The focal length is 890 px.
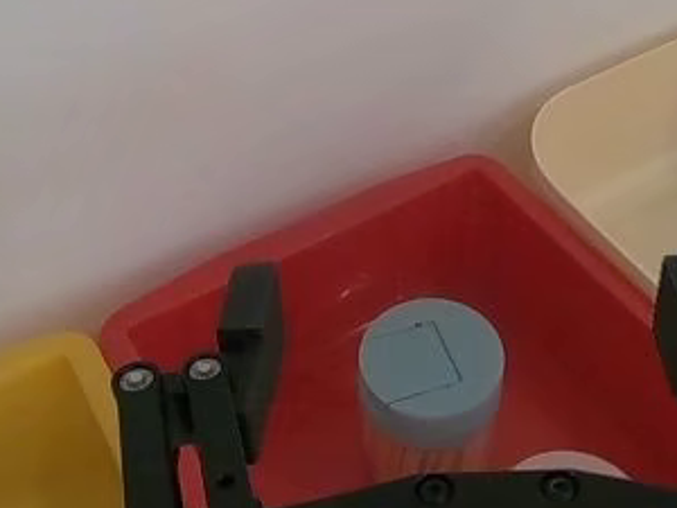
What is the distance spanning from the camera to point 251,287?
0.573 feet

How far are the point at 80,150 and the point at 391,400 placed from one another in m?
0.141

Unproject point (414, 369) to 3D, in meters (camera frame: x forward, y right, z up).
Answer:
(0.305, 0.026, -0.039)

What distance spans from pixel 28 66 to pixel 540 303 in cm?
22.9

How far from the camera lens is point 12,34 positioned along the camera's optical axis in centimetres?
28.9

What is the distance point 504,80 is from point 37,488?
26.6 cm

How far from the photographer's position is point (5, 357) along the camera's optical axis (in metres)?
0.339

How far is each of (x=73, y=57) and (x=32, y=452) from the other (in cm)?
15.2

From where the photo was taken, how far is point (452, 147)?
43.2 cm

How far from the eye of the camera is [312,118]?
0.374m

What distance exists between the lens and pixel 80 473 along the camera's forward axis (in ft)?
1.200

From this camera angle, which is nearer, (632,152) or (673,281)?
(673,281)

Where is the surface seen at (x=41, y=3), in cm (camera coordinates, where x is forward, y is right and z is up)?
(28.7, -9.2, 7.9)

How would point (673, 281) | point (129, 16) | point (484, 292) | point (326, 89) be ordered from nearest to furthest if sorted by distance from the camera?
point (673, 281) < point (129, 16) < point (326, 89) < point (484, 292)

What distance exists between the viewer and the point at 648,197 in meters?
0.495

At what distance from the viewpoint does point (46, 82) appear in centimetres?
30.4

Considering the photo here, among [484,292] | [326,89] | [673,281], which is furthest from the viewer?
[484,292]

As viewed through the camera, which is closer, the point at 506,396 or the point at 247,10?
the point at 247,10

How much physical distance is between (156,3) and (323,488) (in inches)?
7.85

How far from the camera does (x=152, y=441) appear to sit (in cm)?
15.3

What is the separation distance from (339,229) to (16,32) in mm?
149

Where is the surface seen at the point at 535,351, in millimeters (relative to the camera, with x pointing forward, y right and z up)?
(406, 92, -45)

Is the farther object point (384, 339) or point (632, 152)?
point (632, 152)
